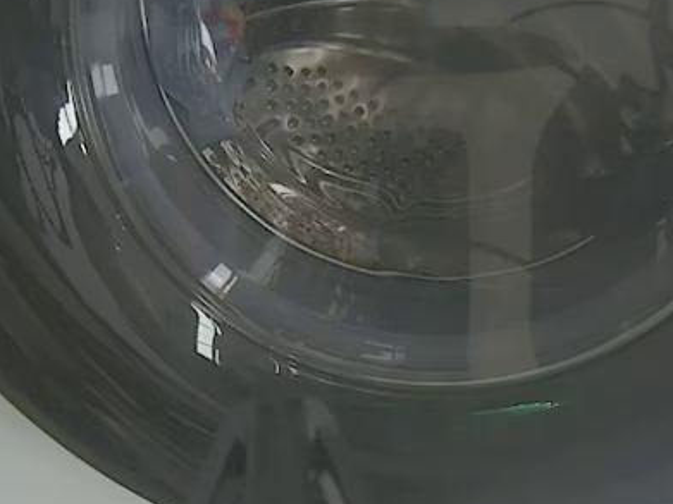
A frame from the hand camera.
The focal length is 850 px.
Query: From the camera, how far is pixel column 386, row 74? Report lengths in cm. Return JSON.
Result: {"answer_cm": 35.4}
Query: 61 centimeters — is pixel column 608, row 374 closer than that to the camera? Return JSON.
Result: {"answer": true}
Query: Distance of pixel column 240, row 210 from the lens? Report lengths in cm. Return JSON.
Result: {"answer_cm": 38.6}
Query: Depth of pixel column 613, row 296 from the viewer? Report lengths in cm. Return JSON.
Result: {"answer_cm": 36.6}
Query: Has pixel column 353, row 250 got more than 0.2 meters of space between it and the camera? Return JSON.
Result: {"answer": true}
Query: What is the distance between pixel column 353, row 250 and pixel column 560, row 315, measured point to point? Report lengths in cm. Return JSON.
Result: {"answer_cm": 9.6}
